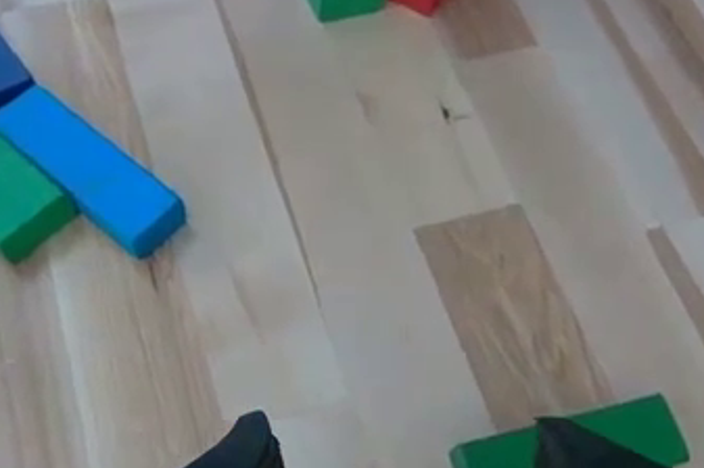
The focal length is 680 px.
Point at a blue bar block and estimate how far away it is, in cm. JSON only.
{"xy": [126, 201], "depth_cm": 23.6}
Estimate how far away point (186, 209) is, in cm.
25.3
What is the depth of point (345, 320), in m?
0.242
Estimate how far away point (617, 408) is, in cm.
22.4
